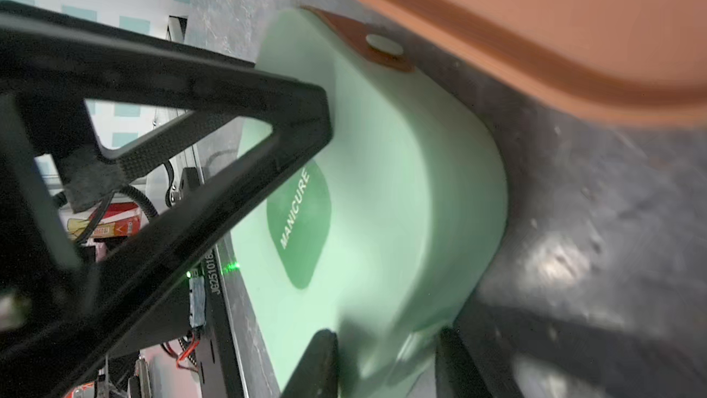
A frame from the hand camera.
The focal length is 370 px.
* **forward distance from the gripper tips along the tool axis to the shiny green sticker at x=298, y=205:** 3.8 cm
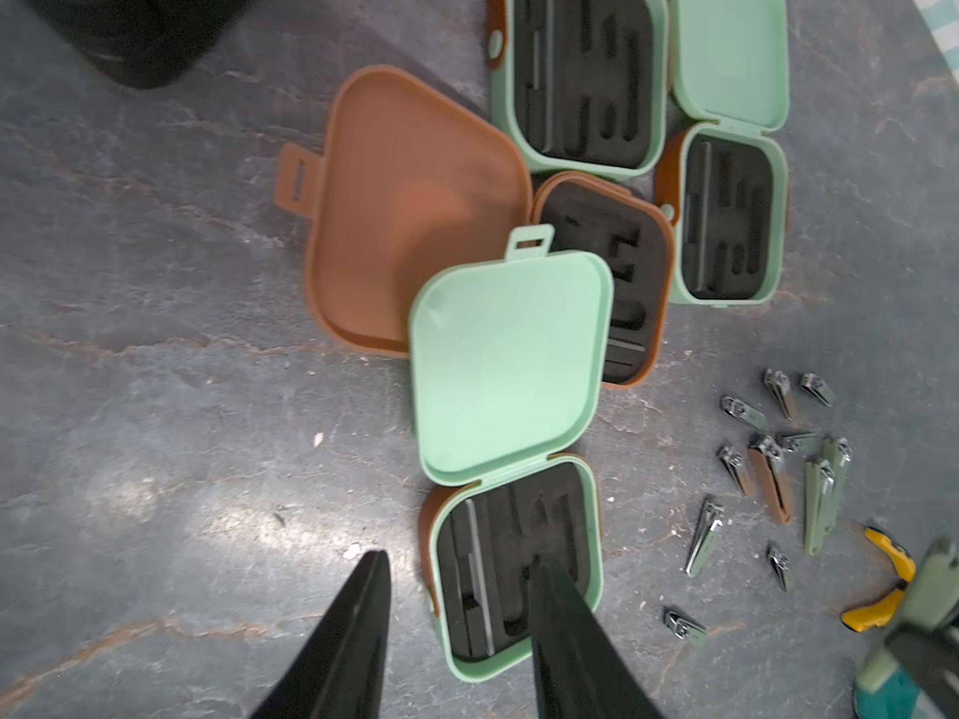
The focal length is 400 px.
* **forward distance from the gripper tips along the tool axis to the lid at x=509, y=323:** 11.2 cm
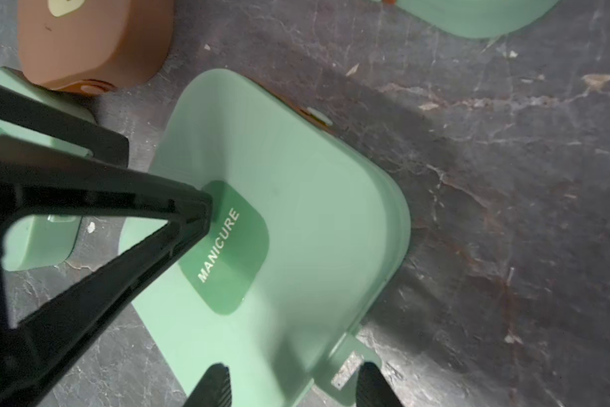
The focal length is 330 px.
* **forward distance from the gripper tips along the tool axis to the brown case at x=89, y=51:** 12.7 cm
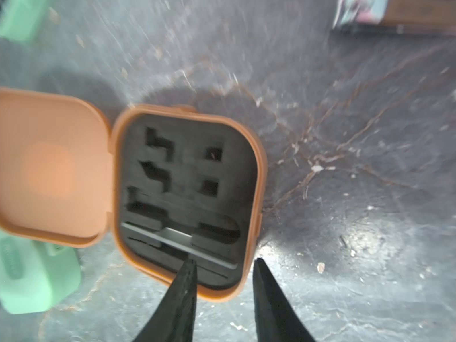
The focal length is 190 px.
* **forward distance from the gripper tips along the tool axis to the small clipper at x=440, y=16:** 3.7 cm
